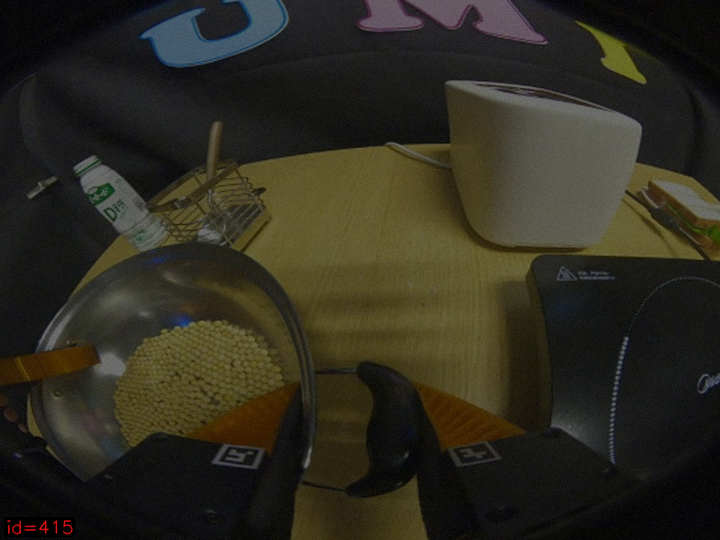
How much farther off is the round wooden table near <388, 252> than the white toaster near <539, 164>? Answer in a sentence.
In this image, the round wooden table near <388, 252> is behind the white toaster near <539, 164> by roughly 107 millimeters.
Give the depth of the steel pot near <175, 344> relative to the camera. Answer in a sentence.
Measured from the camera, the steel pot near <175, 344> is 191 millimeters away.
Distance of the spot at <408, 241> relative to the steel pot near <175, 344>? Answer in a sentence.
In the real scene, the steel pot near <175, 344> and the spot at <408, 241> are separated by 234 millimeters, point to point.
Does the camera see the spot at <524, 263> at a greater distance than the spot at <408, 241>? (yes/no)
No
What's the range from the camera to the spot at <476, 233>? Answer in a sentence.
Along the camera's viewing axis, the spot at <476, 233> is 247 millimeters out.
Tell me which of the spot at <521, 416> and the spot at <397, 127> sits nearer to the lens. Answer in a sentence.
When the spot at <521, 416> and the spot at <397, 127> are compared by distance to the camera, the closer is the spot at <521, 416>.
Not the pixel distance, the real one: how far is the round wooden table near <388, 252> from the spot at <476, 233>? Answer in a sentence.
A straight line from the round wooden table near <388, 252> to the spot at <476, 233> would be 88 millimeters long.
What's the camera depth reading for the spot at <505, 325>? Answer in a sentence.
The photo places the spot at <505, 325> at a depth of 173 millimeters.
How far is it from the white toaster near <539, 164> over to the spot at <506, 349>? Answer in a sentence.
A string stretched from the white toaster near <539, 164> to the spot at <506, 349> would measure 145 millimeters.
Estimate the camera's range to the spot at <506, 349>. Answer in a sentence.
From where the picture was taken, the spot at <506, 349> is about 161 millimeters away.
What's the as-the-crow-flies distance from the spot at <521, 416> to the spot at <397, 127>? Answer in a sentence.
The actual distance between the spot at <521, 416> and the spot at <397, 127> is close to 569 millimeters.
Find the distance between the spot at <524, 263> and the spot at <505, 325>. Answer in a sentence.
The distance separating the spot at <524, 263> and the spot at <505, 325> is roughly 76 millimeters.
